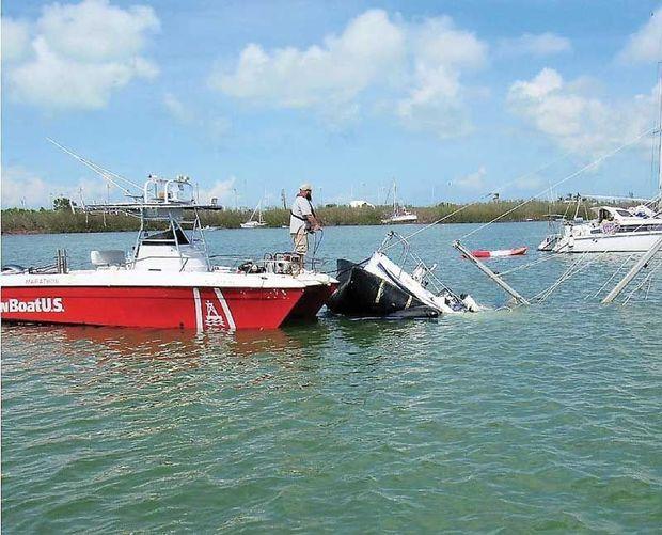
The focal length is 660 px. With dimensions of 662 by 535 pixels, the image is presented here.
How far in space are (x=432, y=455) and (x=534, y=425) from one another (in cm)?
191

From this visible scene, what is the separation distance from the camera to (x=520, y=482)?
7824 mm

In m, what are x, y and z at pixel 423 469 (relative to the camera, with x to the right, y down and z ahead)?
(1.15, 2.50, 8.23)

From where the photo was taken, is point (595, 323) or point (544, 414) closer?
point (544, 414)

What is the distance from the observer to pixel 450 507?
7.27 meters

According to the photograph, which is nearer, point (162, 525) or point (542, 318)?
point (162, 525)

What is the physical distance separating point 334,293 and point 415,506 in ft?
39.4

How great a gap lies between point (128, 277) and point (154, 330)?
4.88 ft

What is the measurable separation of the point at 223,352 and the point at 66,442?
5279 millimetres

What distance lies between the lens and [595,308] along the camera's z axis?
65.2 ft

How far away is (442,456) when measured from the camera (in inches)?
338

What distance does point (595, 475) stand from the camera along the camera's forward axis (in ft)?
26.1

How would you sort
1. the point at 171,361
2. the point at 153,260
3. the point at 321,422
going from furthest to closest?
1. the point at 153,260
2. the point at 171,361
3. the point at 321,422

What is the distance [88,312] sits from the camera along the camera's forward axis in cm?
1723

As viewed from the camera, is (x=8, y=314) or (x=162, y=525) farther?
(x=8, y=314)

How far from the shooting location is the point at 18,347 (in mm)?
15617

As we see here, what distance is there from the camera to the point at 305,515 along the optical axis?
721cm

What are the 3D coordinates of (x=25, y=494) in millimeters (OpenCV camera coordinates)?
(-3616, 2689, 7848)

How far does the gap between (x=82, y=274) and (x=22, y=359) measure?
328 cm

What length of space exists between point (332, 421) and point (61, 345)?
8.49 m

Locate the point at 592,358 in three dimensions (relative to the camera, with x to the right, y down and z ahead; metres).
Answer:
(5.32, 1.85, 13.53)

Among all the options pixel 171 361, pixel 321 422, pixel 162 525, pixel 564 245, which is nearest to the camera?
pixel 162 525

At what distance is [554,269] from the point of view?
33562 mm
